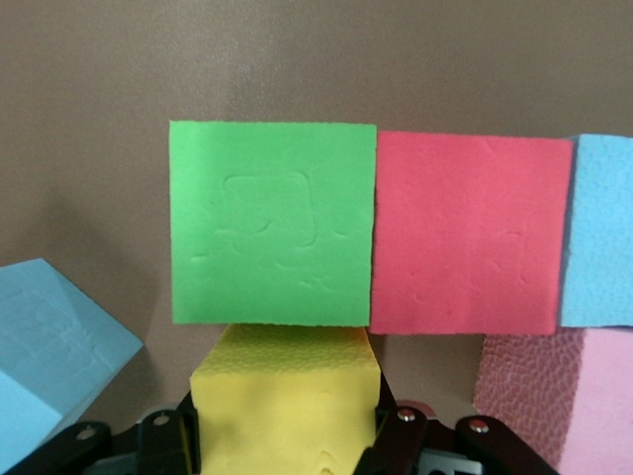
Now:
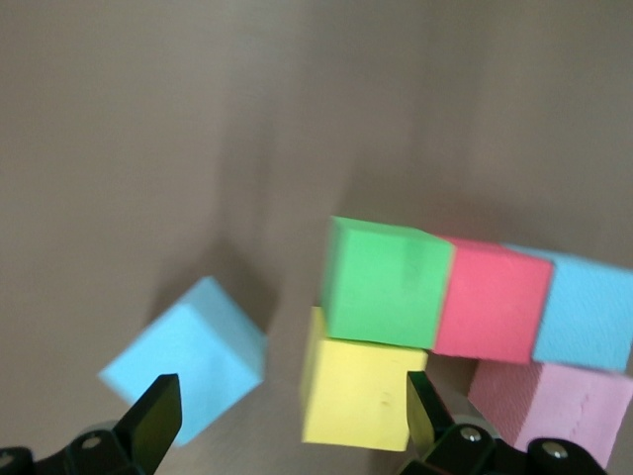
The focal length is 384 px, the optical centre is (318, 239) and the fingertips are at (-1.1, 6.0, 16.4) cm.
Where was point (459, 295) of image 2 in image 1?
[402, 219]
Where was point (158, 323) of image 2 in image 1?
out of view
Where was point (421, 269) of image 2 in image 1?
[324, 177]
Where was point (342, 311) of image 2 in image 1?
[189, 272]
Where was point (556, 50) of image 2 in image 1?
out of view
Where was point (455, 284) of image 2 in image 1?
[391, 199]
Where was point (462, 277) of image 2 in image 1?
[402, 184]
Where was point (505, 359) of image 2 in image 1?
[510, 330]
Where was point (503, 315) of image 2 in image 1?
[493, 248]
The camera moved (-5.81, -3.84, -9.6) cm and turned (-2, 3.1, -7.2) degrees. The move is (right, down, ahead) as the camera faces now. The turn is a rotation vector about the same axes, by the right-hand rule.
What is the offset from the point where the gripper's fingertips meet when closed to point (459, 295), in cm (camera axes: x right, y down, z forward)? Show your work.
Match in image 1: (402, 219)
Lens distortion: small
With the camera's turn undone = (402, 219) rotated by (2, -3.1, 7.2) degrees = (383, 215)
Shift in y = 215 - 295 = -80 px
Pixels from centre = 215 - 239 = -24 px
Depth = (focal length · move down - pixels from centre · move ahead) / shift = (384 · (-3.84) - (-24) · (-9.6)) / (-80) = (-1474.56 - 230.4) / (-80) = -1704.96 / (-80) = 21.3 cm
Right of the camera = (x - centre x) · depth / focal length = (459 - 318) · 21.3 / 384 = 7.8 cm
Down from the camera = (y - centre y) · depth / focal length = (295 - 239) · 21.3 / 384 = 3.1 cm
From the fingertips = (right, down, depth) - fingertips = (7.8, 3.1, 21.3) - (-1.1, 6.0, 16.4) = (8.9, -2.9, 4.9) cm
Would the fingertips close on that exact spot? no
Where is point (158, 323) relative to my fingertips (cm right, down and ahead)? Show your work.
Match in image 1: out of view, so can't triangulate
Depth ≈ 20.0 cm
Right of the camera = (x - centre x) · depth / focal length = (158 - 318) · 20.0 / 384 = -8.3 cm
Down from the camera = (y - centre y) · depth / focal length = (323 - 239) · 20.0 / 384 = 4.4 cm
From the fingertips = (right, down, depth) - fingertips = (-8.3, 4.4, 20.0) - (-1.1, 6.0, 16.4) = (-7.2, -1.6, 3.6) cm
Would the fingertips close on that exact spot? no
